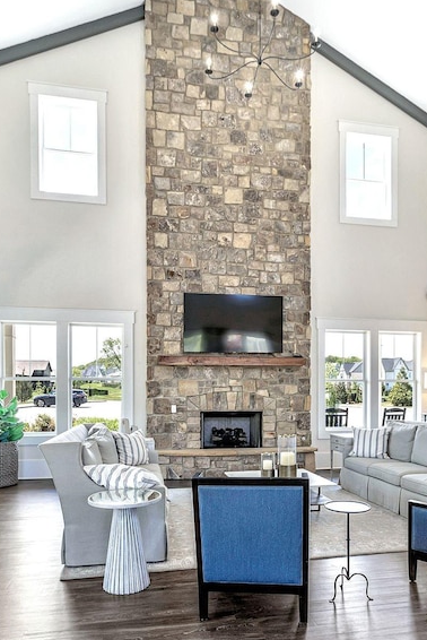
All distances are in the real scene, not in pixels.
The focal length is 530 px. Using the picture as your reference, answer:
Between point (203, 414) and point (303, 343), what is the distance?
1894 mm

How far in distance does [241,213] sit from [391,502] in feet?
15.7

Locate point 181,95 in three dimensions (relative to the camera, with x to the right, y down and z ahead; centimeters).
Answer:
(-46, -318, 825)

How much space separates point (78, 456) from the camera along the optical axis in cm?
356

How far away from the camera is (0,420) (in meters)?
6.78

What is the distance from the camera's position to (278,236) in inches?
326

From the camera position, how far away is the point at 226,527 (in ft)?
8.93

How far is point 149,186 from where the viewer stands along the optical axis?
8.02 m

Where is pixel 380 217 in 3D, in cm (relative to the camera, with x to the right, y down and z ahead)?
(272, -161, 888)

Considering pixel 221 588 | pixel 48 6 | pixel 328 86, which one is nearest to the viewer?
pixel 221 588

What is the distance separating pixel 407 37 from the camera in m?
7.96

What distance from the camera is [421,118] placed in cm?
913

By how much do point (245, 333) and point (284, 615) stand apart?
534 cm

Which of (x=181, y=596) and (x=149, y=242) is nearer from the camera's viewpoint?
(x=181, y=596)

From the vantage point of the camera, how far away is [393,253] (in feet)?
28.7

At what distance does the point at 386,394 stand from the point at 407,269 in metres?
2.05

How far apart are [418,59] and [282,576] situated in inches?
312

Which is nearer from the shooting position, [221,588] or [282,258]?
[221,588]

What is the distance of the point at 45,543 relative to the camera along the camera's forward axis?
4.17 m

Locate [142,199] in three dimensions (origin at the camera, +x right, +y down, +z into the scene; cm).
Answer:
(-102, -170, 807)

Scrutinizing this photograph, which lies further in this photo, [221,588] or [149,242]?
[149,242]

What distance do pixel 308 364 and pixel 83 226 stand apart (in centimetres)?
389

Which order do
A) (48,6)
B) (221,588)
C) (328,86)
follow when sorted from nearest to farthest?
(221,588) → (48,6) → (328,86)
